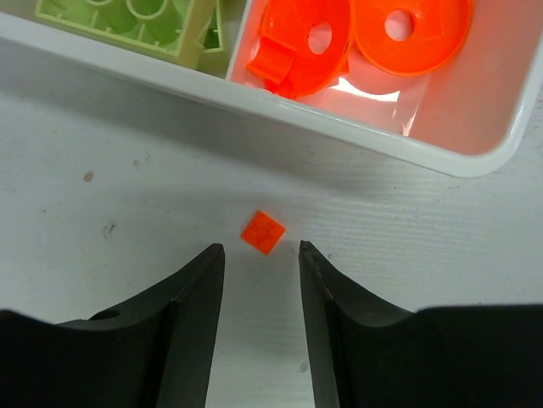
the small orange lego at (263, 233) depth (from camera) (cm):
16
